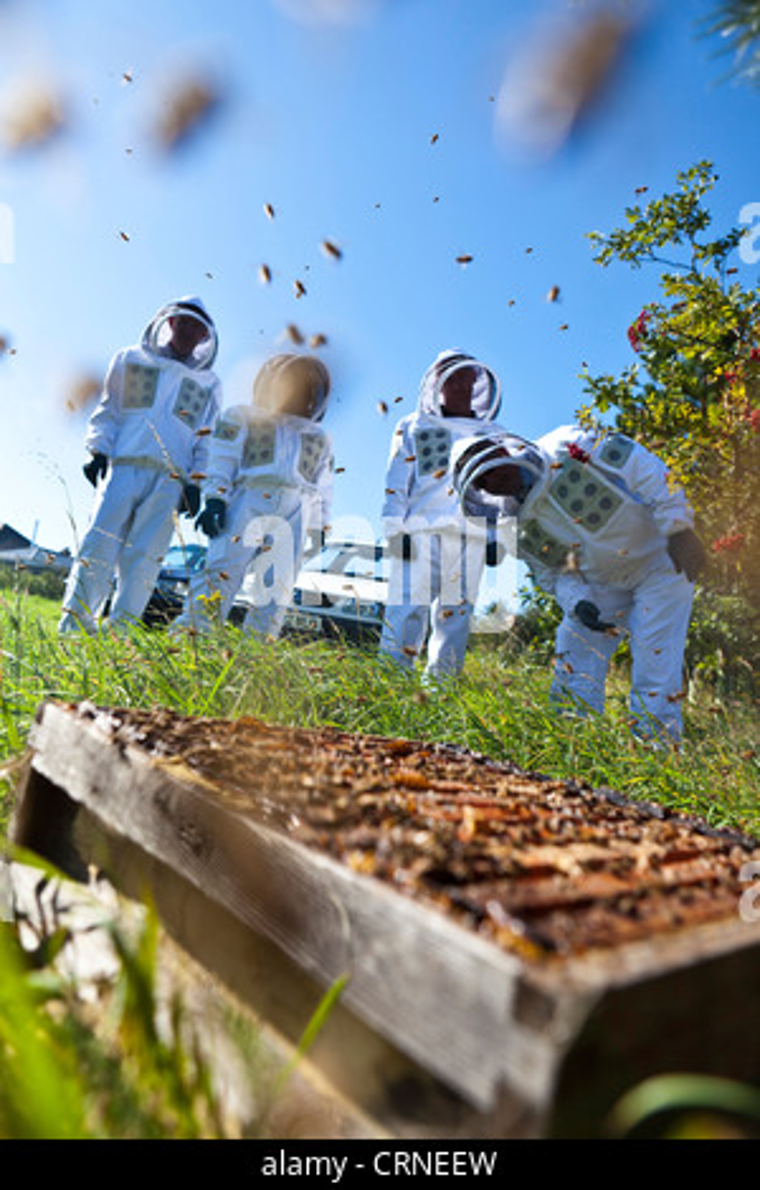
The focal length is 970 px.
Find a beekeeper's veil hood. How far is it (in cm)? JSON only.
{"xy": [505, 464], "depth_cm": 350.2}
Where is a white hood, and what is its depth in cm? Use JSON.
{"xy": [480, 388], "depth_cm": 459.2}
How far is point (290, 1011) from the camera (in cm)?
140.9
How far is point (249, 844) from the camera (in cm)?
138.0
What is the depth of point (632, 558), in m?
3.740
